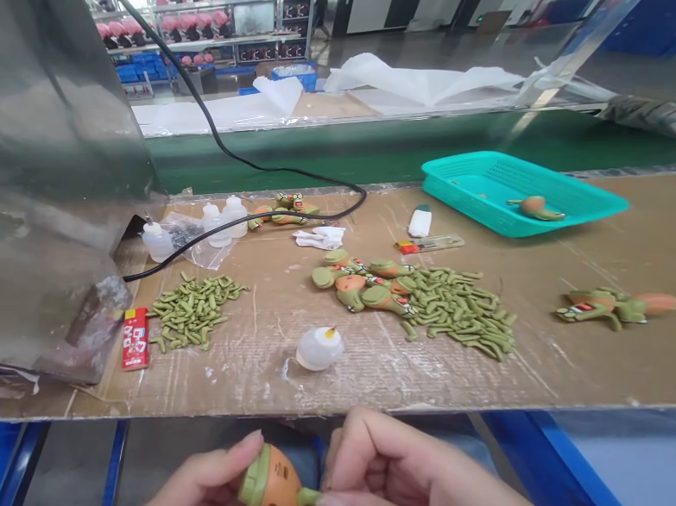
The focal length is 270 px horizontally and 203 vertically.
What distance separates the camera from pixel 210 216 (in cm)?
32.3

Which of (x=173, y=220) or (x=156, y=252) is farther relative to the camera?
(x=173, y=220)

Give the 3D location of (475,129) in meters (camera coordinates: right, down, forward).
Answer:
(0.409, -0.531, 1.081)

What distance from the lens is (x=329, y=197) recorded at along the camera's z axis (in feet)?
1.67

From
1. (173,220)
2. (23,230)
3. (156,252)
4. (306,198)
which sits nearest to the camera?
(23,230)

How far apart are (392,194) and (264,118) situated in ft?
1.74

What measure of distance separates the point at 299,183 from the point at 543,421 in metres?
0.54

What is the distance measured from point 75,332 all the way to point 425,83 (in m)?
1.19

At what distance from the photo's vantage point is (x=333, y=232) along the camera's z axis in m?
0.41

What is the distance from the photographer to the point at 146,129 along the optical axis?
66.9 cm

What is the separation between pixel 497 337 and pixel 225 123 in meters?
0.85

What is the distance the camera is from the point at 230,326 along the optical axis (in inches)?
11.47

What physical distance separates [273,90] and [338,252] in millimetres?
822

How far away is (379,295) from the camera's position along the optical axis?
1.128ft

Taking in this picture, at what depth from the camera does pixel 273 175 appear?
553 millimetres

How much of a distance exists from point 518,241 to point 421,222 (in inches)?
4.87

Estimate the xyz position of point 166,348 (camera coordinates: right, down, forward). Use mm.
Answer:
(-178, 140, 253)

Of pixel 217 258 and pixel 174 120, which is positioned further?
pixel 174 120

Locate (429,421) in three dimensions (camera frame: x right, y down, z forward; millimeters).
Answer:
(113, 307, 455)

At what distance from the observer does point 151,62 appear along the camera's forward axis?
3440mm

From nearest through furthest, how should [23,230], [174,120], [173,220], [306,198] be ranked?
[23,230] → [173,220] → [306,198] → [174,120]

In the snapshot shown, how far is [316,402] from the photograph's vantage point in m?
0.26
